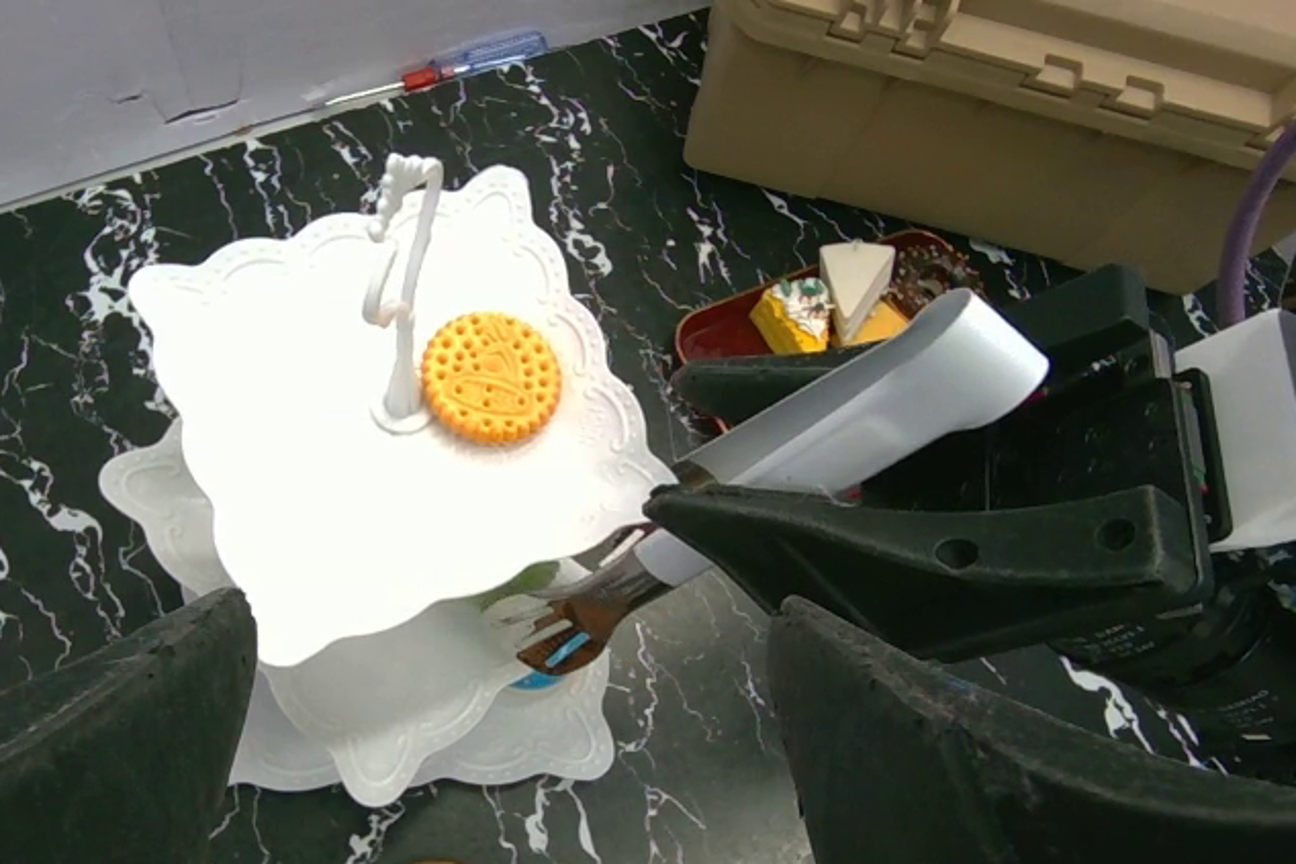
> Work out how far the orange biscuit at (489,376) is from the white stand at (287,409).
approximately 6.8 cm
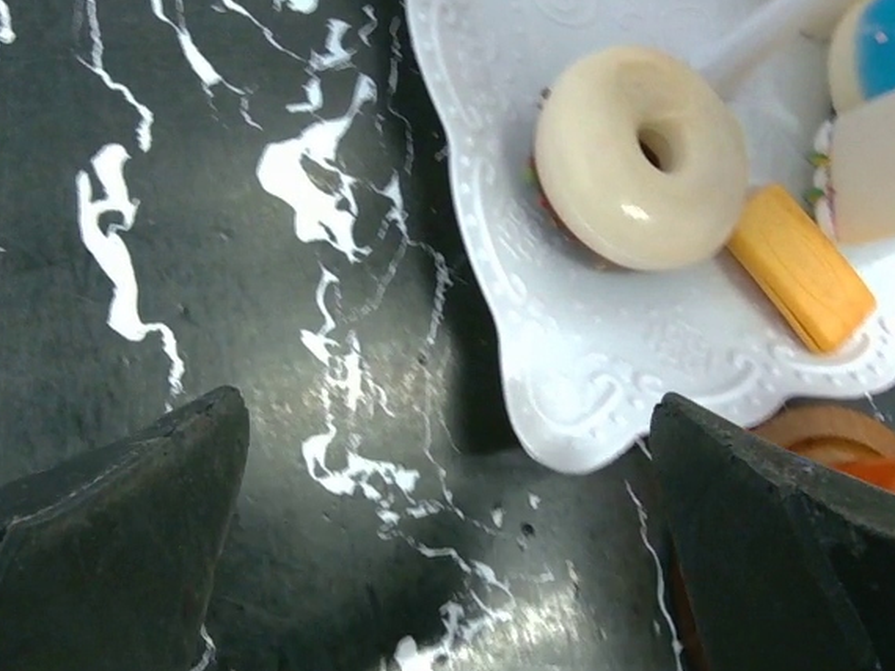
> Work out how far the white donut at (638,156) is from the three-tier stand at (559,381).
approximately 6.6 cm
